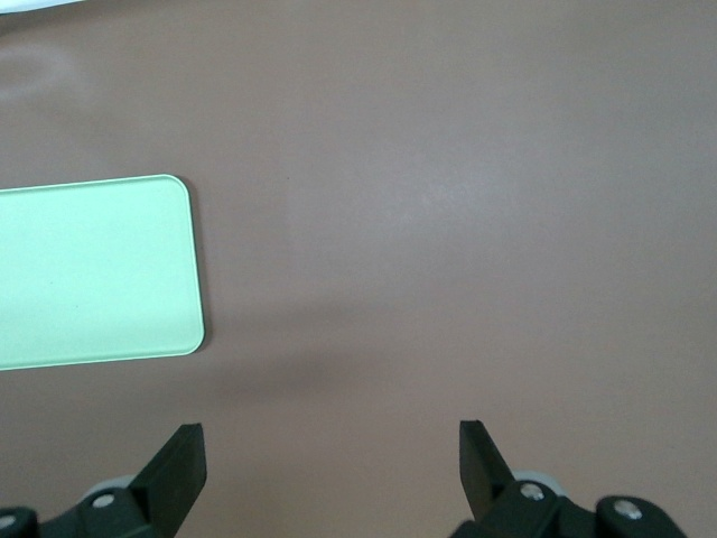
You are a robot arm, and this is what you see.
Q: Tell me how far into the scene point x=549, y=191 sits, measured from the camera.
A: 619 mm
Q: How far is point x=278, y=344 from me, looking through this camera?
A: 644 mm
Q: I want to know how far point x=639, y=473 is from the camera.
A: 645 mm
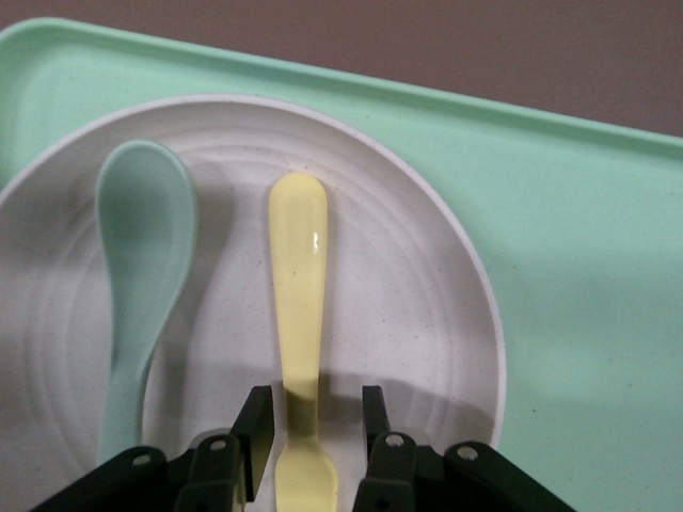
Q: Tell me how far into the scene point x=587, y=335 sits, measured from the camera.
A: 166 mm
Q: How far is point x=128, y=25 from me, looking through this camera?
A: 163 mm
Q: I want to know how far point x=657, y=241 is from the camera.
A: 163 mm
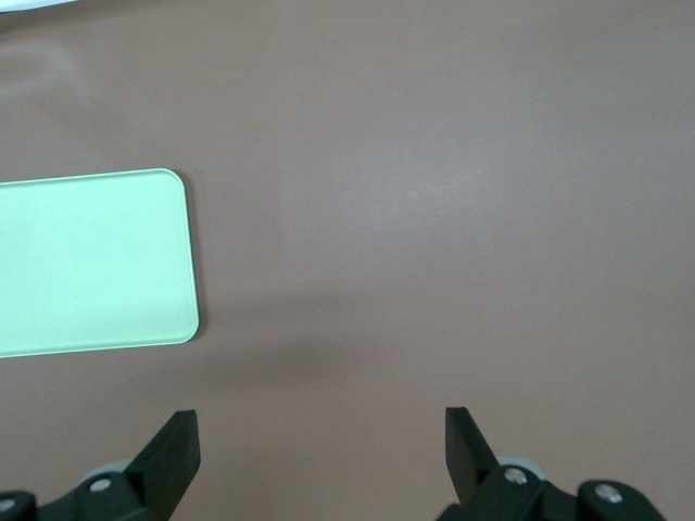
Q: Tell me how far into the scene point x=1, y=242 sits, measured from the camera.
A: 634 mm
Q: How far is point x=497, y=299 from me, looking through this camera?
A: 631 mm
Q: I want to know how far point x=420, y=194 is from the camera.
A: 623 mm
